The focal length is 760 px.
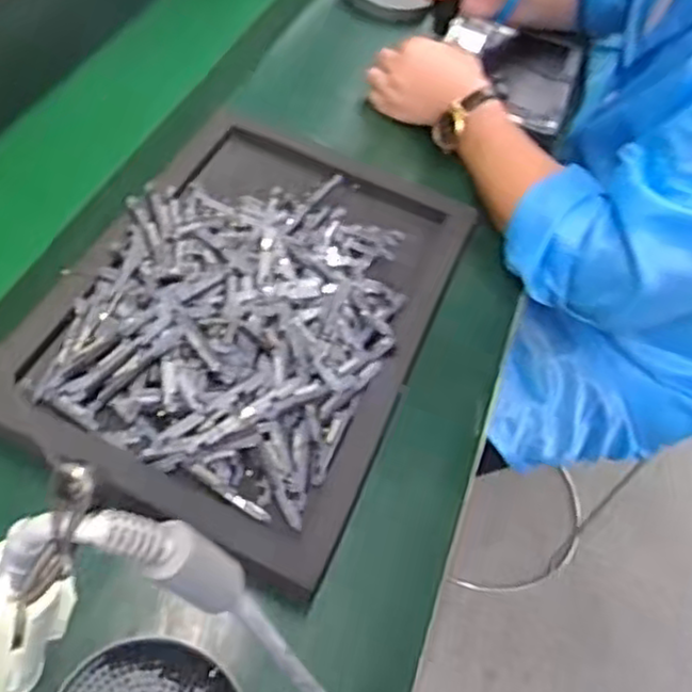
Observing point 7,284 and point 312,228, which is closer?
point 7,284

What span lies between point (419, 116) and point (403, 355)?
32.5 centimetres

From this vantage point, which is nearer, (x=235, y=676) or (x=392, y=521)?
(x=235, y=676)

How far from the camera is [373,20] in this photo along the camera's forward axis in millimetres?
951

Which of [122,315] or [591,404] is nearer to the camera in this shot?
[122,315]

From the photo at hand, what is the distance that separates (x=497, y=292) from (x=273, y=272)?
224mm

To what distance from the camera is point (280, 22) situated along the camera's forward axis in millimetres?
911

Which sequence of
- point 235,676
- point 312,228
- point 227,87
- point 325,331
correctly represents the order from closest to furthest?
point 235,676 < point 325,331 < point 312,228 < point 227,87

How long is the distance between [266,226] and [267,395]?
18.1 centimetres

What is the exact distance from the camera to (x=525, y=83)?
2.985 ft

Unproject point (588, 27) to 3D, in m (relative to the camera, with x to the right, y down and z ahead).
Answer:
(0.272, -0.370, 0.933)

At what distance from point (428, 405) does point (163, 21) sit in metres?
0.567

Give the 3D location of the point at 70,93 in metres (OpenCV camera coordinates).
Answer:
(-0.290, -0.265, 0.761)

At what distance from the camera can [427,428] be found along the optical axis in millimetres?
588

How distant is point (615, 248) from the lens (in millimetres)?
645

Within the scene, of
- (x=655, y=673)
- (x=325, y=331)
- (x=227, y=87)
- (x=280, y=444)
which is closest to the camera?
(x=280, y=444)

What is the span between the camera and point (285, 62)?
0.865 metres

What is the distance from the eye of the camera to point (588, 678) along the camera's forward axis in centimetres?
122.8

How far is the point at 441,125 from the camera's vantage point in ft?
2.621

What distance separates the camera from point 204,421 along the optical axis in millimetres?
509

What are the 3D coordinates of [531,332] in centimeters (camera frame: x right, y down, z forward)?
(19.0, -1.5, 84.4)

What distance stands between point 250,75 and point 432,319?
1.212ft

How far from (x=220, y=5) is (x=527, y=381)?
56.7 cm
